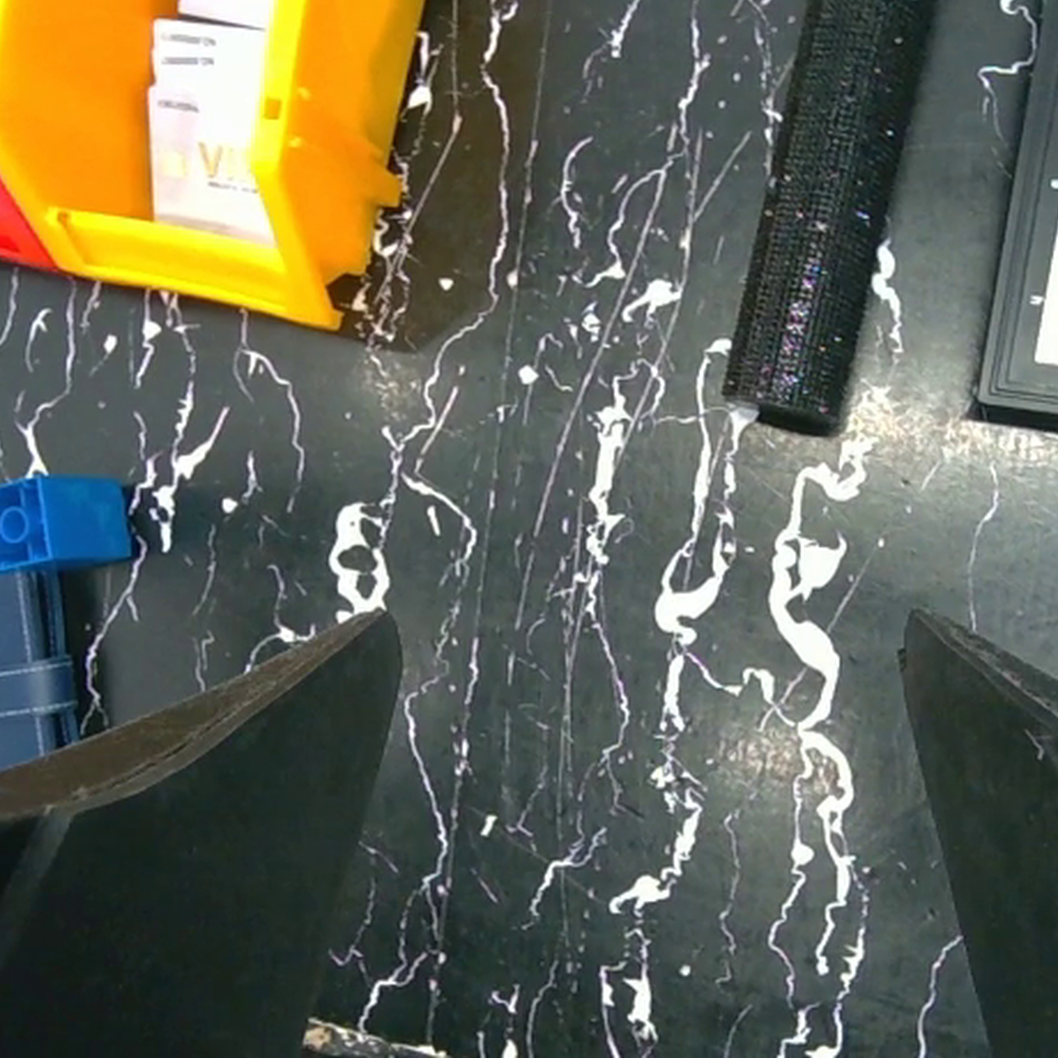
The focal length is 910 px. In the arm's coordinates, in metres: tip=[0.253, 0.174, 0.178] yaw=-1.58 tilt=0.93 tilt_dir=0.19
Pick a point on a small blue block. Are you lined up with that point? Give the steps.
Small blue block: pixel (44, 523)
Going straight down, the gripper lands at: (774, 593)
Error right in the image ~ -0.263 m
Error up in the image ~ 0.024 m
Image right, in the arm's axes = (cos(yaw), sin(yaw)) = (cos(-1.58), sin(-1.58)) = (-0.009, -1.000)
Image up, in the arm's axes = (-sin(yaw), cos(yaw)) = (1.000, -0.009)
Move = error right * image right + error up * image up = -0.263 * (-0.009, -1.000) + 0.024 * (1.000, -0.009) = (0.026, 0.263) m
New position = tip + move = (0.253, 0.174) + (0.026, 0.263) = (0.279, 0.437) m
Length of the move = sqrt(0.026**2 + 0.263**2) = 0.264 m
Lined up (within 0.02 m)? 0.264 >= 0.02, so no
